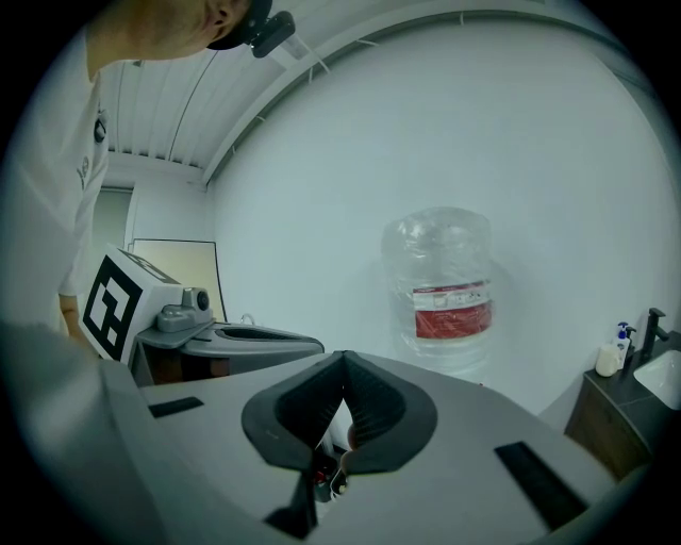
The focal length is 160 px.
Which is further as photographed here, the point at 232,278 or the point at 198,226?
the point at 198,226

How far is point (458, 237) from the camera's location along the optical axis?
0.255 metres

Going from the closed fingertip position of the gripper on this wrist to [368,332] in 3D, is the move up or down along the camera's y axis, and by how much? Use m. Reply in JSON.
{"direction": "down", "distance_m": 0.188}

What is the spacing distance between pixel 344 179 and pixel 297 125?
650mm

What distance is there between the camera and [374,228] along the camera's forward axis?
588 mm

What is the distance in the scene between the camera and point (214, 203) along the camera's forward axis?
5.199ft

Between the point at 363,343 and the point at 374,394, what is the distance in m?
0.604

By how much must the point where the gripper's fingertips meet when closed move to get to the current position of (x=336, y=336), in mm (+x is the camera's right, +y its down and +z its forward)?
(-17, 240, 588)

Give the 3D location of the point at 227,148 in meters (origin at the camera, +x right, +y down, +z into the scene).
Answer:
(-1.196, -1.287, 1.213)

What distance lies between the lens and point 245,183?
114.4 cm

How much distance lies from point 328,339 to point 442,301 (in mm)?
584

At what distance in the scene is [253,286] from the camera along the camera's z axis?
41.68 inches

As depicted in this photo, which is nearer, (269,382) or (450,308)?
(269,382)

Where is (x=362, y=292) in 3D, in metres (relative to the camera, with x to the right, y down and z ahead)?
(0.079, 0.080, 0.622)

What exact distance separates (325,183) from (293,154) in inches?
15.06

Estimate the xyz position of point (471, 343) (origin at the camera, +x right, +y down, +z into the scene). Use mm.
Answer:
(243, 134, 238)

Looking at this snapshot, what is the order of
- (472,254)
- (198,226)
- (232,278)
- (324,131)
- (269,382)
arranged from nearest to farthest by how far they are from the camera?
(269,382) < (472,254) < (324,131) < (232,278) < (198,226)

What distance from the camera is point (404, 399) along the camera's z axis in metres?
0.052

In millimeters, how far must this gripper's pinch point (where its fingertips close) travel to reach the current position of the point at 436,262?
253

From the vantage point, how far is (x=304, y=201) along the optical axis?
773mm

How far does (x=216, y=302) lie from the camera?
1.386 metres

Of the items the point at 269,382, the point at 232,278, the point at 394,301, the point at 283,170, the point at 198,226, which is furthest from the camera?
the point at 198,226

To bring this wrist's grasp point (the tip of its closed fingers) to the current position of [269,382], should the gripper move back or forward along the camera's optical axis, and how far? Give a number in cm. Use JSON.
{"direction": "back", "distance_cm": 4.2}

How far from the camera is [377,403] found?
68 millimetres

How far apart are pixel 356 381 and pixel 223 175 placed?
7.510ft

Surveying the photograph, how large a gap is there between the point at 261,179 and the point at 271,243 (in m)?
0.533

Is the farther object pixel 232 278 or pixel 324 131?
pixel 232 278
